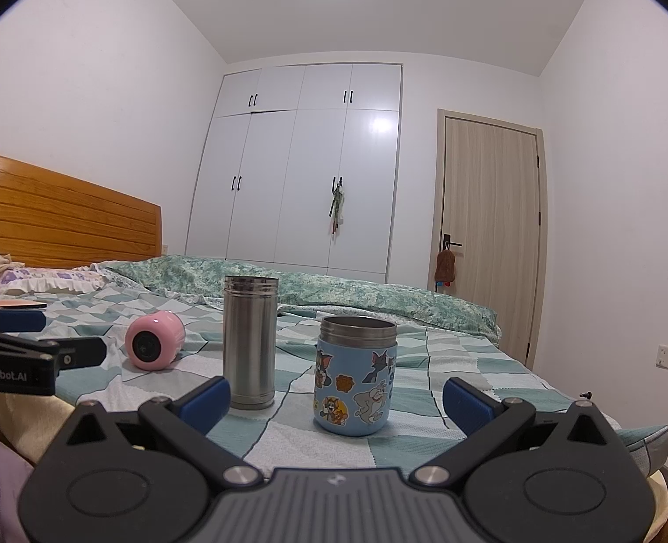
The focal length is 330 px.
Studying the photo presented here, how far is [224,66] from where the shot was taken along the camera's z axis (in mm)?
2740

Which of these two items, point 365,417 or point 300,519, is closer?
point 300,519

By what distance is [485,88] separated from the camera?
228.9cm

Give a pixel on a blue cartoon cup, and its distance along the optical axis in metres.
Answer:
(355, 375), 0.288 metres

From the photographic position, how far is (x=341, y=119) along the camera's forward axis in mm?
2481

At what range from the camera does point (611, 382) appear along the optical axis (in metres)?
1.164

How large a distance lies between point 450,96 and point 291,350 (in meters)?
2.606

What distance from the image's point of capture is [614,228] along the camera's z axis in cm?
130.3

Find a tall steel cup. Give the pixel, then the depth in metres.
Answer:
(250, 340), 0.334 metres

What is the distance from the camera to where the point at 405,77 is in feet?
7.928

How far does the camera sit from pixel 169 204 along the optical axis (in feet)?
7.753

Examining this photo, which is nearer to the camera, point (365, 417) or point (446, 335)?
point (365, 417)

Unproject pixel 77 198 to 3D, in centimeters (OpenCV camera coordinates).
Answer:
(-145.2, -45.5, 139.4)

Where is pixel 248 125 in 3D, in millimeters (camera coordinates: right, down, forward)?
(-759, -1316, 2634)

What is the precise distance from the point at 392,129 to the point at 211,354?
2.364 meters

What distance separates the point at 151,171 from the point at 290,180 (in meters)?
1.103

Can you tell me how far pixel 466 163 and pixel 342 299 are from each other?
1.760 metres

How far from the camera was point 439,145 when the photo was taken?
2.331 metres

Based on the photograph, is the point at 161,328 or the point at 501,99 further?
the point at 501,99
